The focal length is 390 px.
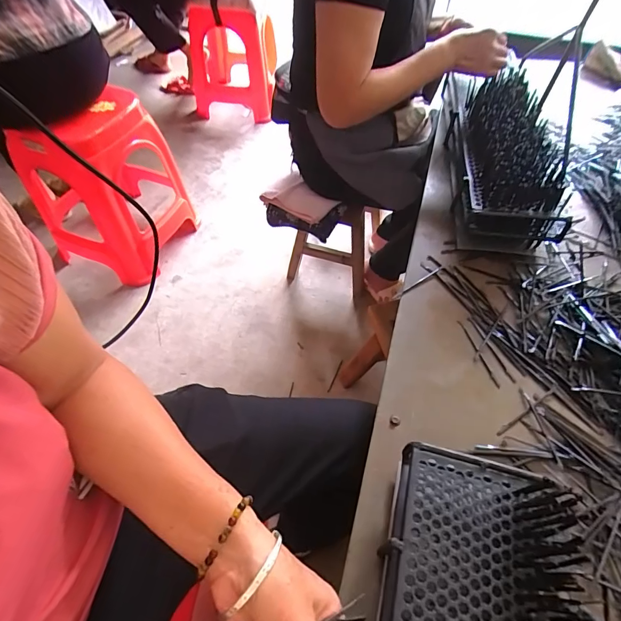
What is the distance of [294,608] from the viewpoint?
0.253 metres

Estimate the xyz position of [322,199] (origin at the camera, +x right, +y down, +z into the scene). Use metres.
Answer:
(0.032, -0.293, 1.023)

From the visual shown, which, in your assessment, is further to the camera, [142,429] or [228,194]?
[228,194]

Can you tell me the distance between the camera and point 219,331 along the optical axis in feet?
3.963

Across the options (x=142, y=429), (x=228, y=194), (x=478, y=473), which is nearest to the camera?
(x=142, y=429)

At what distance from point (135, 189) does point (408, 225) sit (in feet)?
3.599

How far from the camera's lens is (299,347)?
118.8cm

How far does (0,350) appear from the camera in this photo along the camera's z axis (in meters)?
0.228

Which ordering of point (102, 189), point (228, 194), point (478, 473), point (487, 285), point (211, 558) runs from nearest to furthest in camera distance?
point (211, 558) < point (478, 473) < point (487, 285) < point (102, 189) < point (228, 194)

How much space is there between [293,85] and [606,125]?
76.0 cm

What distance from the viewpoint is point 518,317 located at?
571mm

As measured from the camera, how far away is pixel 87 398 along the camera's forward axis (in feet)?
1.049

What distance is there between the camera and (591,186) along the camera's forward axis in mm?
768

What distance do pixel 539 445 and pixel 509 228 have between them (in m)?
0.329

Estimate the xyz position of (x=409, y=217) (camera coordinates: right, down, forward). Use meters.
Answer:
(0.299, -0.279, 1.165)

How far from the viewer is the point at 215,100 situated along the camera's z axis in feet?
6.576

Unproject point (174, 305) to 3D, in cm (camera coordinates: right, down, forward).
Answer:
(-45.6, -1.7, 129.2)

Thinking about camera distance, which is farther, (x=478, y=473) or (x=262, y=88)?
(x=262, y=88)

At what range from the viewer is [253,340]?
3.901ft

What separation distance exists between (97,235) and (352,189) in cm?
82.6

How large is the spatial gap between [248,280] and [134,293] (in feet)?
1.269

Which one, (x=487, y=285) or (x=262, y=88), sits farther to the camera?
(x=262, y=88)

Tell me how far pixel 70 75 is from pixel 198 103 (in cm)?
115.6
